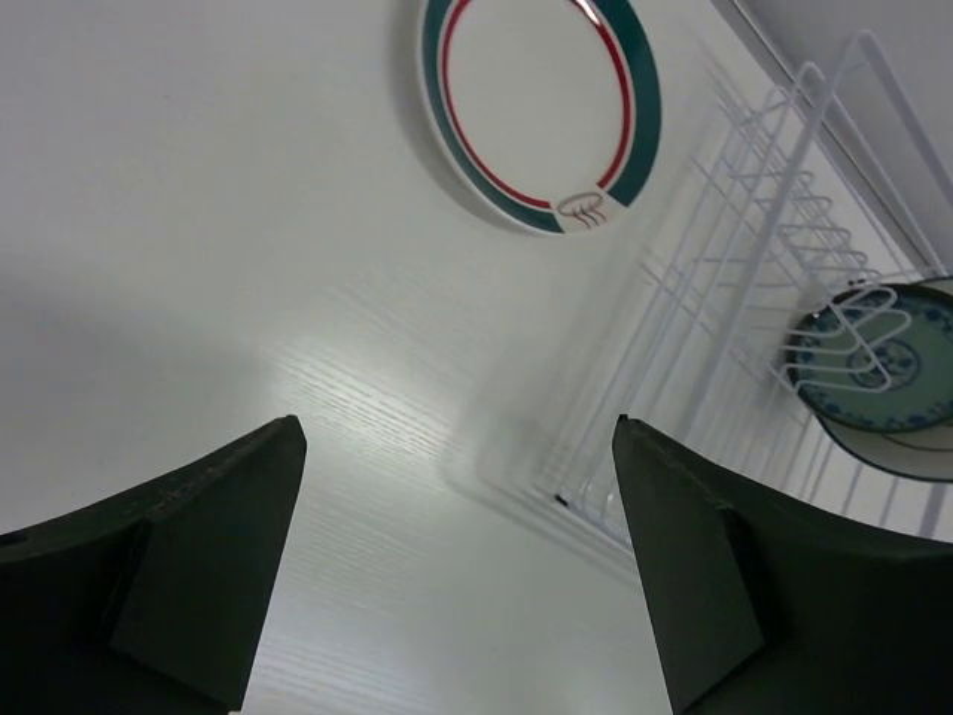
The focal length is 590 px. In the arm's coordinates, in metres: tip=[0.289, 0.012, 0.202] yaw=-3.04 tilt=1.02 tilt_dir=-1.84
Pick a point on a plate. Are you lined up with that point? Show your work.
Plate: at (541, 88)
Where the gripper would land, going straight down: (281, 407)
Gap right in the image: about 0.167 m
Gap up in the image: about 0.215 m
Image right, in the arm's axes = (cos(yaw), sin(yaw)) = (cos(-3.04), sin(-3.04)) = (-0.995, -0.101)
Image up, in the arm's axes = (-sin(yaw), cos(yaw)) = (0.101, -0.995)
Move = gap right * image right + gap up * image up = 0.167 * (-0.995, -0.101) + 0.215 * (0.101, -0.995) = (-0.144, -0.231) m
New position = tip + move = (0.289, 0.012) + (-0.144, -0.231) = (0.145, -0.219) m
Distance to move = sqrt((-0.144)^2 + (-0.231)^2) = 0.272 m
Lined up (within 0.02 m)? 0.272 >= 0.02, so no
